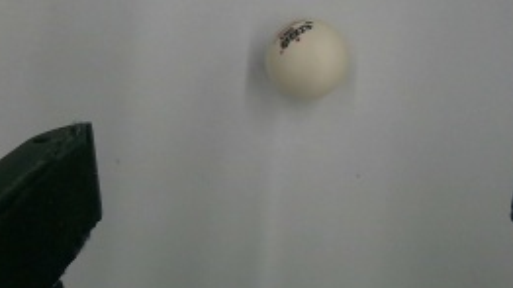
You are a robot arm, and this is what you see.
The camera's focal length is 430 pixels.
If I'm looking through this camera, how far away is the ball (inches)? 8 inches
